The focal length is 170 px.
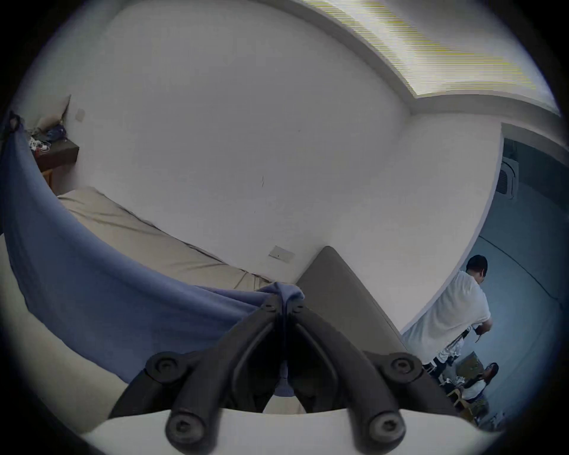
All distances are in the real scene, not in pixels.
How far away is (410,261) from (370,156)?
0.785 m

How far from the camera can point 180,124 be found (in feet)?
2.500

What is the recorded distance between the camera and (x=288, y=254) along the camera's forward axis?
1.249m

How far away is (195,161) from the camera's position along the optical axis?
87.7 cm

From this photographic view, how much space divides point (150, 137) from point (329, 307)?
1533mm

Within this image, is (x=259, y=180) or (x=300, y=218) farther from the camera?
(x=300, y=218)

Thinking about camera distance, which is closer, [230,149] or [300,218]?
[230,149]

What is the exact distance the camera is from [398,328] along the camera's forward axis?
551 mm

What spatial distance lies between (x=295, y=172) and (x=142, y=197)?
1.060 meters

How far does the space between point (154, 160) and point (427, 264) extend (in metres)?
1.608

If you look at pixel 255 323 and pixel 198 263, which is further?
pixel 198 263

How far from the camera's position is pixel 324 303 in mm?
948

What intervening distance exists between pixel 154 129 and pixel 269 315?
1227 mm

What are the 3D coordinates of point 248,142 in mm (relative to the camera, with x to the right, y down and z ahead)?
(-210, -505, 894)

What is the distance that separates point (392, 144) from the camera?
3.387ft

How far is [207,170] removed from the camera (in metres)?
0.914

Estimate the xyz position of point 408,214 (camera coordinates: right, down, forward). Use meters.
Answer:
(0.690, -0.073, 0.772)

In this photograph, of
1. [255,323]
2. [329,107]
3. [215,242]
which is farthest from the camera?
[215,242]

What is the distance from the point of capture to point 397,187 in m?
0.912

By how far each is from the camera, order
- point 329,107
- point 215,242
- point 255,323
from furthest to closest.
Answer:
point 215,242, point 329,107, point 255,323

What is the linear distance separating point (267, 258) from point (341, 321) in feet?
2.237

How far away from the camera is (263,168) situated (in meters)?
0.972

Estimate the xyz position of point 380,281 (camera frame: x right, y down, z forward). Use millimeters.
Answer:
(504, 281, 769)
